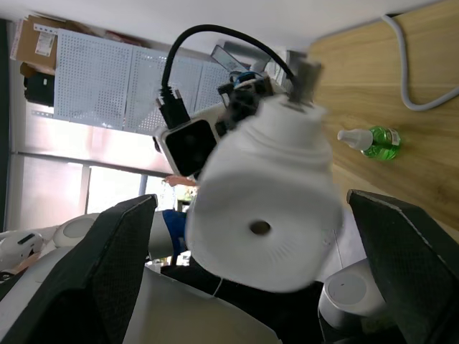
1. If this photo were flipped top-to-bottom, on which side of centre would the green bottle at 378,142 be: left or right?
right
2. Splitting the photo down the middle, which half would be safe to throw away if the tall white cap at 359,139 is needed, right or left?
left
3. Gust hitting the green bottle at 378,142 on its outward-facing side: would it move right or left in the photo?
left
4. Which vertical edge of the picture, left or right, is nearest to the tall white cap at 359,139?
right
